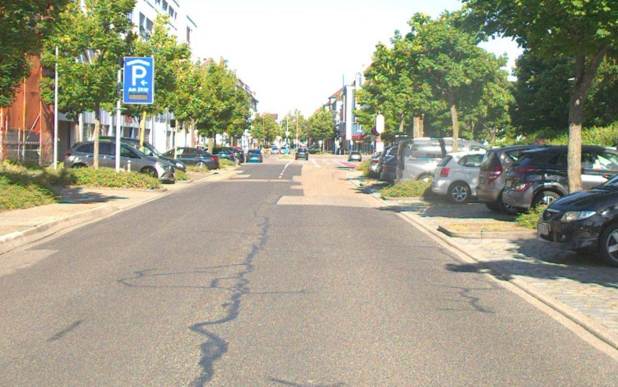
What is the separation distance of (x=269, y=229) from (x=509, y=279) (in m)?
6.62

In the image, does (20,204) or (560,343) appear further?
(20,204)

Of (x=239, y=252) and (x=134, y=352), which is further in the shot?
(x=239, y=252)

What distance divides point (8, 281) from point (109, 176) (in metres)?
20.9

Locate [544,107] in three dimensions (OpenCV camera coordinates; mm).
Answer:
(17686, -6131, 68622)

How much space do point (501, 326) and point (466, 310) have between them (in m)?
0.75

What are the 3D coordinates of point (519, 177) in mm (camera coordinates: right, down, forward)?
(4429, -312, 19353)

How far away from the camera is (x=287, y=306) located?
8.94 meters

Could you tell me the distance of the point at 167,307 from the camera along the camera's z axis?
876 cm

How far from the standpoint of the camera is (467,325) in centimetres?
815

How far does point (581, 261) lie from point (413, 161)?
58.9ft

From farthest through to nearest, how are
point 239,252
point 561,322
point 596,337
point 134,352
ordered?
point 239,252 > point 561,322 > point 596,337 > point 134,352

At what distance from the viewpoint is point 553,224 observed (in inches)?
504

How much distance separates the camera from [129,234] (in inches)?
633

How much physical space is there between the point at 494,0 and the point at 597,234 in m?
6.24

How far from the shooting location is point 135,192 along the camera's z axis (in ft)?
99.6

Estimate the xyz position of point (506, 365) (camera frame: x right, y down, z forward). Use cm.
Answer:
(141, 117, 664)

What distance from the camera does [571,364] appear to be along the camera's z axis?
269 inches

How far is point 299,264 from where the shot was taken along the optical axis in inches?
476

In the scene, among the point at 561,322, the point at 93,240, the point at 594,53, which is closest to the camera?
the point at 561,322

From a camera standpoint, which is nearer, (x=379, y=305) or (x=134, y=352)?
(x=134, y=352)

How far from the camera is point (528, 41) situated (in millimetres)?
17494

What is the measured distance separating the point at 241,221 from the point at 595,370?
13.1 meters
